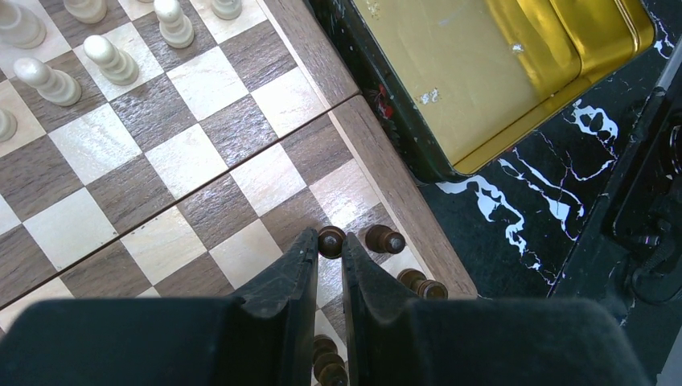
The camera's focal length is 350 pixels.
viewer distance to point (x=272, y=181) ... 0.184 metres
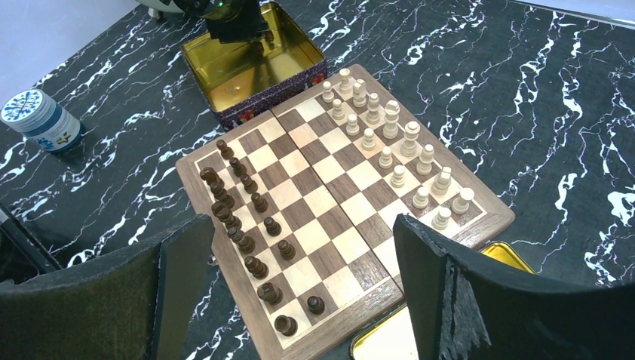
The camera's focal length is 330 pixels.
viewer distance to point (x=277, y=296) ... 0.313 metres
